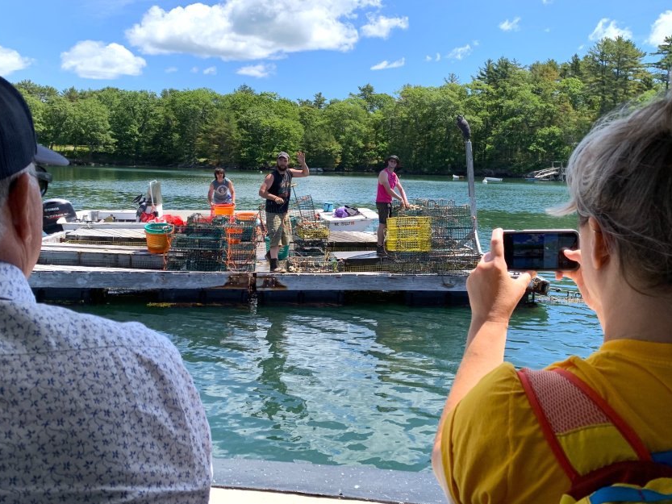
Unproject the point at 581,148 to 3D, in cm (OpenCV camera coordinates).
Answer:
(48, -20, 123)

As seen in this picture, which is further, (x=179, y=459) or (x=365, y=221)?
(x=365, y=221)

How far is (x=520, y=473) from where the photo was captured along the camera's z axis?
102 cm

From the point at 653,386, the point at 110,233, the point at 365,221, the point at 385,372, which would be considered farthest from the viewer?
the point at 365,221

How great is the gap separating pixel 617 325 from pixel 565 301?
14438mm

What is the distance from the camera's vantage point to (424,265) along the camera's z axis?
13647 millimetres

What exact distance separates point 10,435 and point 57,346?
165 millimetres

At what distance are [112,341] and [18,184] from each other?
0.36 metres

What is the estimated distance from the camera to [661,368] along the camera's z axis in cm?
104

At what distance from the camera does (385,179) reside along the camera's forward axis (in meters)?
13.4

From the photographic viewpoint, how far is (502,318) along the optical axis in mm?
1455

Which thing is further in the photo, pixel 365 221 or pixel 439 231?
pixel 365 221

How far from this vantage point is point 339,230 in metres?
20.2

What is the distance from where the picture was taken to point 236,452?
22.6 ft

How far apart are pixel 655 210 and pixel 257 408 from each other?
296 inches

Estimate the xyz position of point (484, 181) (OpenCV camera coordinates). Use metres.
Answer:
(16.80, -8.03, 71.34)

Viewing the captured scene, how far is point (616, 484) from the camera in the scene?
935 millimetres

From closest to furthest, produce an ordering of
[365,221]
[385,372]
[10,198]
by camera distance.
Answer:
[10,198], [385,372], [365,221]

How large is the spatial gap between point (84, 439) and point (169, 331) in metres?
11.2

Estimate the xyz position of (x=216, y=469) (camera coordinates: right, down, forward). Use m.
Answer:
(-0.63, 1.15, 3.34)

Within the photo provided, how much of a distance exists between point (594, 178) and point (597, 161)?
0.03m

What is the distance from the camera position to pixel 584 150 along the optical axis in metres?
1.22

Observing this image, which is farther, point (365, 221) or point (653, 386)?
point (365, 221)
